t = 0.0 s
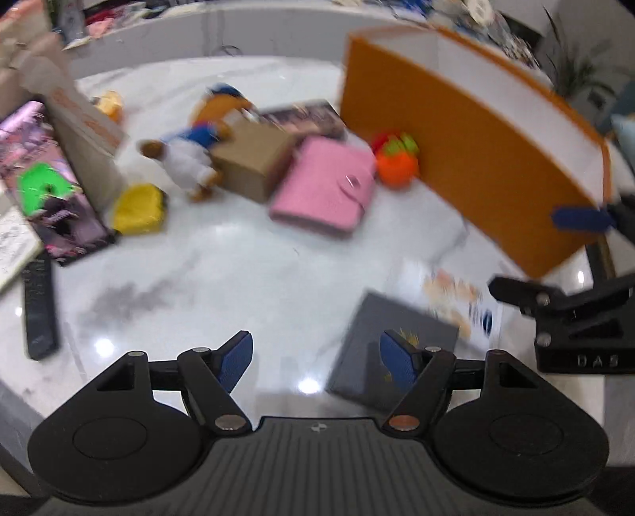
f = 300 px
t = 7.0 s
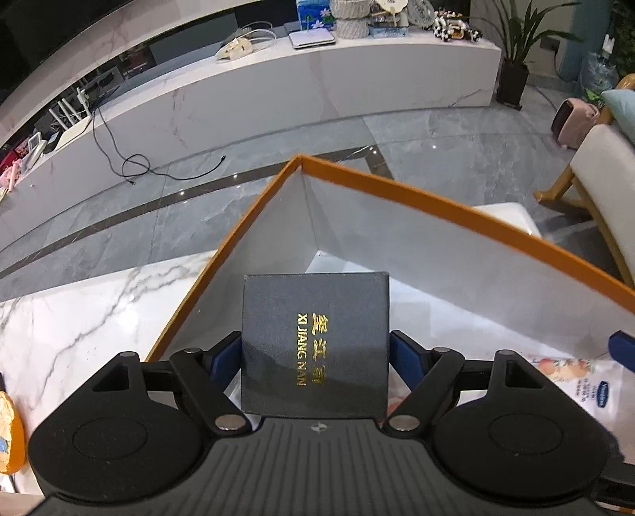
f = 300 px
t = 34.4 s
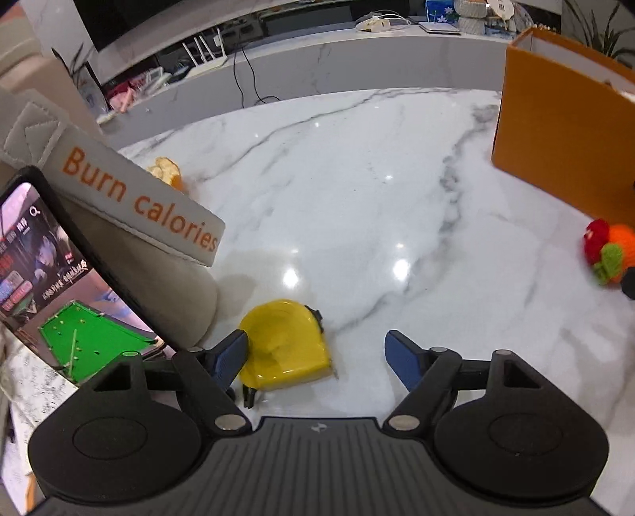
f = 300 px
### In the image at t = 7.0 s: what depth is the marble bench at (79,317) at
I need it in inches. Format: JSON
{"answer_in": 10.9}

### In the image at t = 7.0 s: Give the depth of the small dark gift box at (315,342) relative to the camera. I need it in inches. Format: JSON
{"answer_in": 4.9}

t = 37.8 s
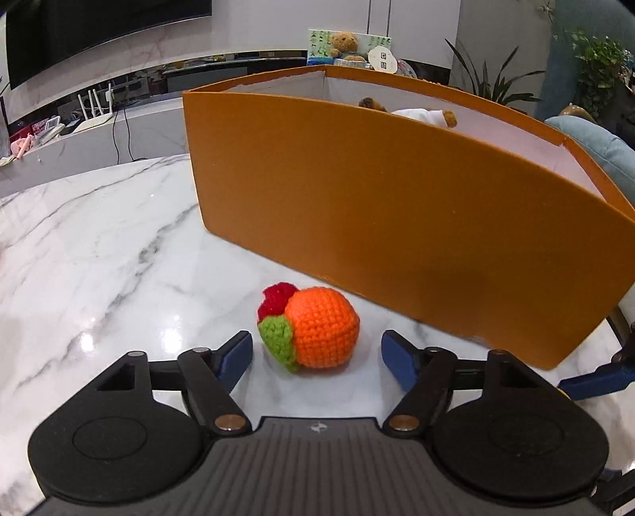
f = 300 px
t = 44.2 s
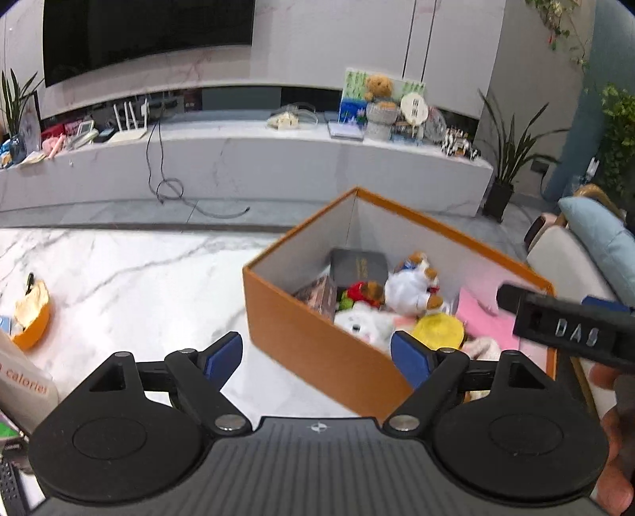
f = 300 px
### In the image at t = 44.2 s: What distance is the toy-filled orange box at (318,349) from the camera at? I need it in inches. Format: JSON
{"answer_in": 9.6}

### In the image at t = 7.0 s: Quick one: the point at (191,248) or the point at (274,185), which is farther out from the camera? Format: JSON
{"answer": "point at (191,248)"}

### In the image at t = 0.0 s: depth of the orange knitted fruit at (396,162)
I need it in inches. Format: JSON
{"answer_in": 10.0}

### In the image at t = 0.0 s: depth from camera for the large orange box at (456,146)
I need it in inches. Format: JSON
{"answer_in": 9.0}

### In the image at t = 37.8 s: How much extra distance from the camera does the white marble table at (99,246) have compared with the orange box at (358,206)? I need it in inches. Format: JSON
{"answer_in": 2.8}

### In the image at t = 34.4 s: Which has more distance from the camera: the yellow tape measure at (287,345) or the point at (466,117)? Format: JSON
{"answer": "point at (466,117)"}

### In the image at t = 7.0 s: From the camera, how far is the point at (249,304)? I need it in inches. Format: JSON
{"answer_in": 5.2}

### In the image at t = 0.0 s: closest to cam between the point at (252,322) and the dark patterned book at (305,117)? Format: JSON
{"answer": "point at (252,322)"}

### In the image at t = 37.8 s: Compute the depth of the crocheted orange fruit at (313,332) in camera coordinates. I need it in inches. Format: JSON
{"answer_in": 4.9}

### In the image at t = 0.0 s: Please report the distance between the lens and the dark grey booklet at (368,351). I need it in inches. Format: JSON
{"answer_in": 7.1}

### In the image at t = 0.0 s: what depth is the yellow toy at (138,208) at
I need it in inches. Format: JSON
{"answer_in": 9.1}

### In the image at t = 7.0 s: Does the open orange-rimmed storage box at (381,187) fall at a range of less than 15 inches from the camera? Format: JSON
{"answer": true}

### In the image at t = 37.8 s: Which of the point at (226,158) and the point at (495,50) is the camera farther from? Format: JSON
{"answer": "point at (495,50)"}

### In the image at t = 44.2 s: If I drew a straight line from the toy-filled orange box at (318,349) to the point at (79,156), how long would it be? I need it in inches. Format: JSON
{"answer_in": 61.0}

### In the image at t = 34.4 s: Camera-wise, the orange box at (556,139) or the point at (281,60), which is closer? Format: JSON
{"answer": "orange box at (556,139)"}

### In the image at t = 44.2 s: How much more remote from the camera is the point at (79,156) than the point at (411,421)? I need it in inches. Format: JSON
{"answer_in": 38.2}

